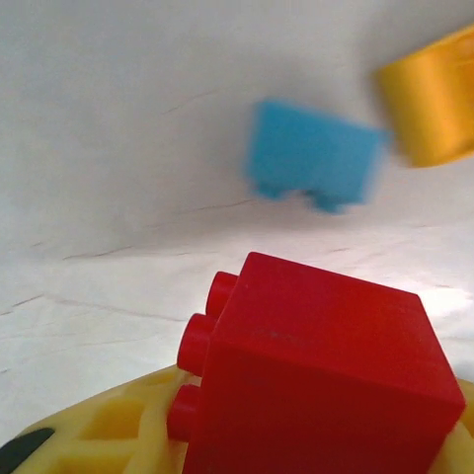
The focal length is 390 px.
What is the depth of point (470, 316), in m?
0.15
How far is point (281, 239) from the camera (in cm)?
13.2
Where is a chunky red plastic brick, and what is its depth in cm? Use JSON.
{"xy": [329, 379], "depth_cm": 5.5}
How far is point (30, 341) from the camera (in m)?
0.13
